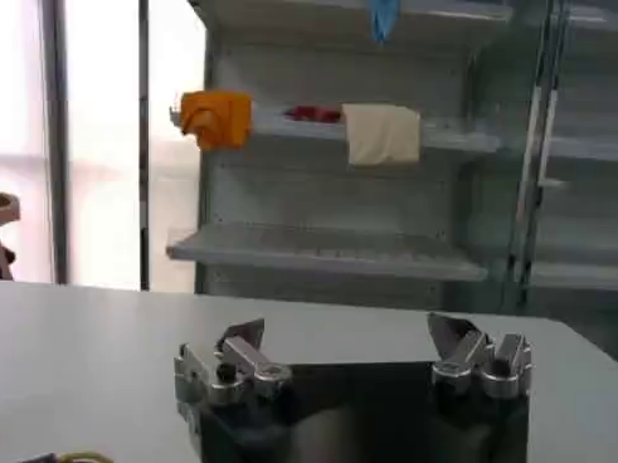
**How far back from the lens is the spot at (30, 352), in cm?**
about 44.0 cm

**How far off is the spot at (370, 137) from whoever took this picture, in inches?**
about 43.5 in

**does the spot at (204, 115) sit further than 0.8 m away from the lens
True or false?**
true

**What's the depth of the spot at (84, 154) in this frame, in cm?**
about 179.9 cm

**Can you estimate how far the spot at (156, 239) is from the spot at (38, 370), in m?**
about 1.459 m

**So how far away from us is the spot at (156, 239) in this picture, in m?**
about 1.809 m

